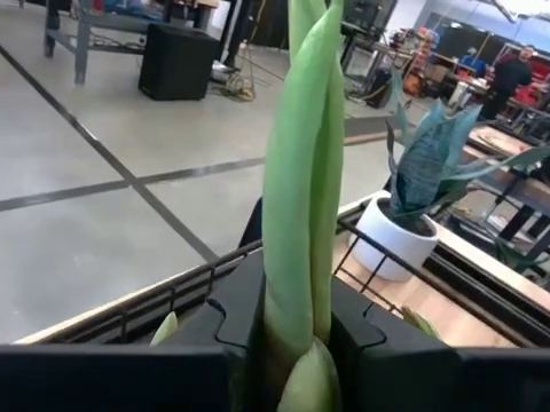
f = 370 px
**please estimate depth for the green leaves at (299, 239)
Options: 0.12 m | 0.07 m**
0.07 m

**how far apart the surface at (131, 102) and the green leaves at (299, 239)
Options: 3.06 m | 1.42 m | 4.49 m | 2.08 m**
3.06 m

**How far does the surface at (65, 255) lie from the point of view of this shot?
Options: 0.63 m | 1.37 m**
1.37 m

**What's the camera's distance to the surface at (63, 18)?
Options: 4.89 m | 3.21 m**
3.21 m

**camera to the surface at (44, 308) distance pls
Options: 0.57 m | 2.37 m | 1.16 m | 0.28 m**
1.16 m

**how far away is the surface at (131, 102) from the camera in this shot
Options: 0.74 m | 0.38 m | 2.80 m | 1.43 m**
2.80 m

